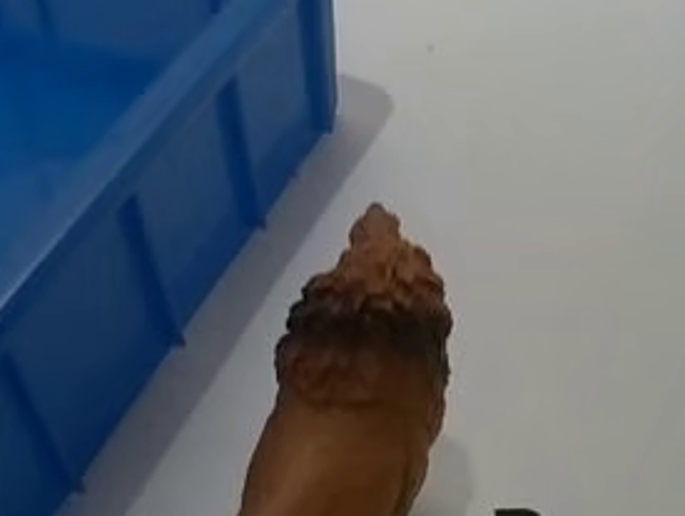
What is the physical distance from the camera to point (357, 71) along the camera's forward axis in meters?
0.340

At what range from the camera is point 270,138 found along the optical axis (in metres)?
0.278

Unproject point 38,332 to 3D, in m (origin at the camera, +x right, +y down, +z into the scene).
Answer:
(-0.061, 0.015, 0.195)

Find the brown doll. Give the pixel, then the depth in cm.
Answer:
(332, 425), 17.4 cm

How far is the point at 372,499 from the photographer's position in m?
0.174

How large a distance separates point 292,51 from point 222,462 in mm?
117

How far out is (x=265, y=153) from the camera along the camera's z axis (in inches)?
10.88

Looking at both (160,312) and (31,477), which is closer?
(31,477)

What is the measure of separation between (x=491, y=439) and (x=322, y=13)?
12.9 cm

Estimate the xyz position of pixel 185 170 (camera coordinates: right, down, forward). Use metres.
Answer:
(-0.038, -0.021, 0.234)

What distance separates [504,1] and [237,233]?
0.154 m

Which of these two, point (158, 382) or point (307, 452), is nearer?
point (307, 452)

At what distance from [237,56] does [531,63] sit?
0.457 feet

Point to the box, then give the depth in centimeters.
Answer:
(185, 240), 24.5 centimeters

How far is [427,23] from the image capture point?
0.358 meters

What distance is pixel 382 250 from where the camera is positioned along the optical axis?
182 millimetres

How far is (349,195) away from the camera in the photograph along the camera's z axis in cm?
29.6

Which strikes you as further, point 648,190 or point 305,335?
point 648,190

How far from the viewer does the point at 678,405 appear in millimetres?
237
